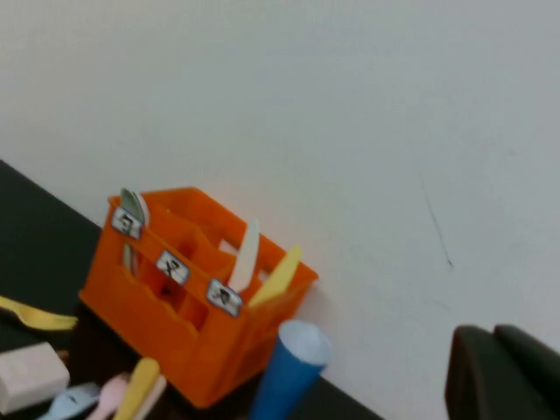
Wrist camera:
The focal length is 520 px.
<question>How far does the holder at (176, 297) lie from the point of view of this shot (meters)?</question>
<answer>I'd say 0.580 meters.</answer>
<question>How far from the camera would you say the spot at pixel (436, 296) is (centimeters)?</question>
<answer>The spot at pixel (436, 296) sits about 57.0 centimeters away.</answer>
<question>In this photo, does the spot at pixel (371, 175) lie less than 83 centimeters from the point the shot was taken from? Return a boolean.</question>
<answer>True</answer>
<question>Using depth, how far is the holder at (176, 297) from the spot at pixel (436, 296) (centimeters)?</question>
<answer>Roughly 28.2 centimeters.</answer>
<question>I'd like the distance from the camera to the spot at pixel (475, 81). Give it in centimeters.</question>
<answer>Looks like 51.4 centimeters.</answer>
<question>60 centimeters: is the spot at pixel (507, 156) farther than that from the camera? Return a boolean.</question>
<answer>False</answer>
